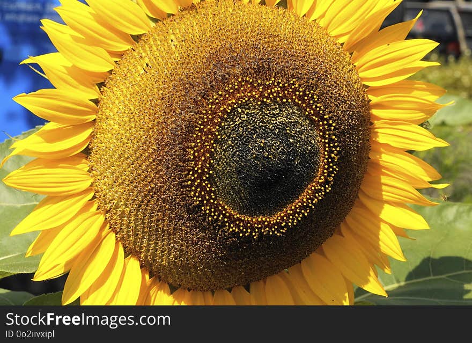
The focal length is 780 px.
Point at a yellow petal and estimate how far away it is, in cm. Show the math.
Location: (53, 141)
Edge pixels: (3, 159), (91, 133)
Span in pixels = sqrt((91 - 3)^2 + (159 - 133)^2) = 92 px
True span: about 6.7 cm
Distance from the camera = focal length * true span / span in pixels = 780 * 6.7 / 92 = 56.8 cm
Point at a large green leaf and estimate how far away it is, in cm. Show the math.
Location: (49, 300)
Edge pixels: (23, 304), (79, 300)
Span in pixels = sqrt((79 - 23)^2 + (304 - 300)^2) = 56 px
True span: about 4.7 cm
Distance from the camera = focal length * true span / span in pixels = 780 * 4.7 / 56 = 65.5 cm
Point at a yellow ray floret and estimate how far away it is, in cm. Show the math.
Location: (51, 177)
Edge pixels: (3, 179), (89, 175)
Span in pixels = sqrt((89 - 3)^2 + (179 - 175)^2) = 86 px
True span: about 6.3 cm
Distance from the camera = focal length * true span / span in pixels = 780 * 6.3 / 86 = 57.1 cm
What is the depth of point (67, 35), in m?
0.571
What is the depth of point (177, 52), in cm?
56.1
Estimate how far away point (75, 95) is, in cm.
56.9
